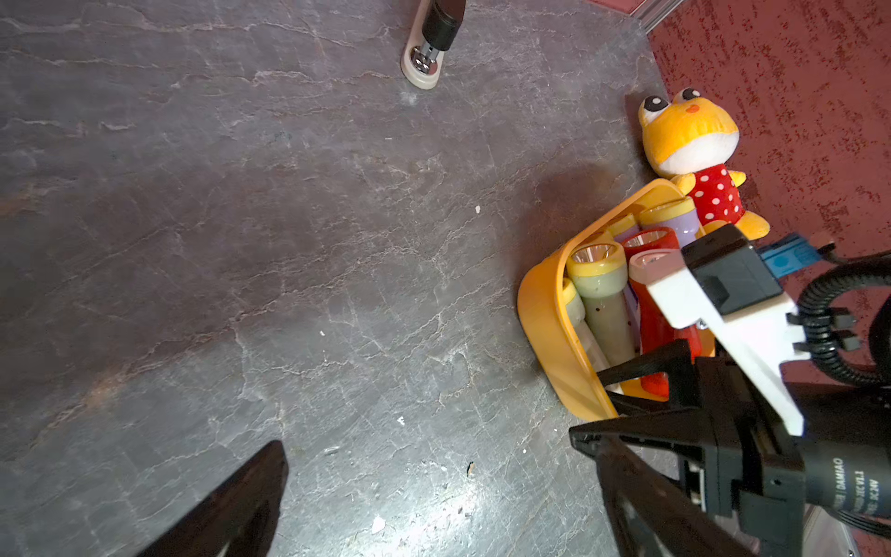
Please say if the orange-yellow plastic tray located at (549, 329) is on the left or right of the tool.
right
Quick check: fingertips to the orange-yellow plastic tray located at (549, 329), along the approach axis, how far?
about 14.3 cm
